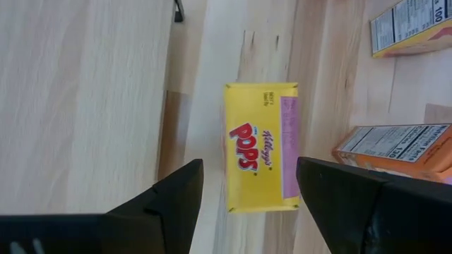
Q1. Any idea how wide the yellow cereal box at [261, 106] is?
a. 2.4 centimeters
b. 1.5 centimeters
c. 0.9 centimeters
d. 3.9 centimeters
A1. d. 3.9 centimeters

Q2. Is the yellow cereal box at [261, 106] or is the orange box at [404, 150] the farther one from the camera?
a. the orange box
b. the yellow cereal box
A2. a. the orange box

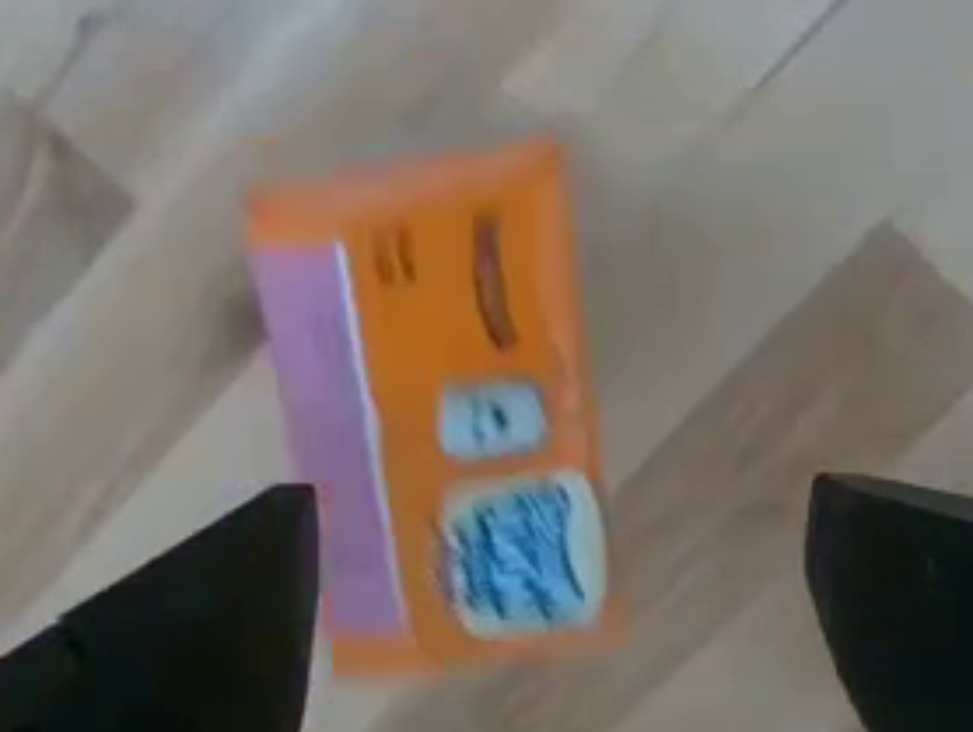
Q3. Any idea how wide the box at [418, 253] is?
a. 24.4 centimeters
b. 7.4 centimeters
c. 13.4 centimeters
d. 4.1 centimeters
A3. d. 4.1 centimeters

